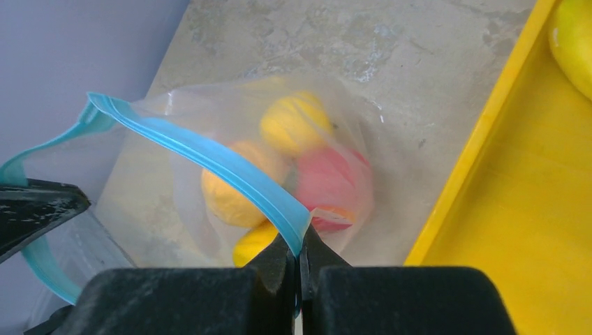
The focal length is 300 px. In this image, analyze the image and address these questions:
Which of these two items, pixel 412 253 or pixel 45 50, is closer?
pixel 412 253

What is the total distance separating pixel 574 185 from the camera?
0.260 m

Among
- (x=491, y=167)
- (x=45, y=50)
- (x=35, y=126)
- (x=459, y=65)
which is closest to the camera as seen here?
(x=491, y=167)

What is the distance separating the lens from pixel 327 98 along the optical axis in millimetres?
379

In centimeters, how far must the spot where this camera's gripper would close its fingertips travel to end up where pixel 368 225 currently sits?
20.7

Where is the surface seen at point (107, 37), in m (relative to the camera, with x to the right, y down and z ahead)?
(-0.317, -0.220, 0.489)

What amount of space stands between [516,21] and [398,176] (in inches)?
7.58

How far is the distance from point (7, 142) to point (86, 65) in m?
0.163

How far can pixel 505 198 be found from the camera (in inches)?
11.07

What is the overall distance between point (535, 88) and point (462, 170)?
0.122 metres

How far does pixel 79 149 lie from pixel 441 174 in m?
0.586

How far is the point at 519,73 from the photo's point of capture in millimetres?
241

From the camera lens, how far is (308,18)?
0.414 meters

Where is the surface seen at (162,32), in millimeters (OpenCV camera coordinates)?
(-254, -254, 547)

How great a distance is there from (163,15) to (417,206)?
533 mm

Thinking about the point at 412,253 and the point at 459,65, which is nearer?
the point at 412,253

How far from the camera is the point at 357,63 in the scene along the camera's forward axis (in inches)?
14.62

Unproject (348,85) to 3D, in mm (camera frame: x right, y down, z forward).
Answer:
(58, -106, 372)

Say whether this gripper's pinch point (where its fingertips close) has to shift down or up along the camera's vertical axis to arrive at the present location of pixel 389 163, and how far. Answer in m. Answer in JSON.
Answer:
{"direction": "up", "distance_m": 0.035}

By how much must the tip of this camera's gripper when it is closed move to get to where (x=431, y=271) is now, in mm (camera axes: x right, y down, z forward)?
(17, -15, -113)

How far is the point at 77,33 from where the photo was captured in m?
0.458

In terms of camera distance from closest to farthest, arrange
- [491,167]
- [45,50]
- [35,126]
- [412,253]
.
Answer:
[412,253] → [491,167] → [45,50] → [35,126]

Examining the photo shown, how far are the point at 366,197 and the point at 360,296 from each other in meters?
0.309

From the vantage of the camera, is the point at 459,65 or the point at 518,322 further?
the point at 459,65

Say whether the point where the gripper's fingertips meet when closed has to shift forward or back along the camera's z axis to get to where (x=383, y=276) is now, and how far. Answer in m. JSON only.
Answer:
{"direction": "back", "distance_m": 0.114}

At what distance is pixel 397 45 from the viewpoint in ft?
1.154

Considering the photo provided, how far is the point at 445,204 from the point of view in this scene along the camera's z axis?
0.250 m
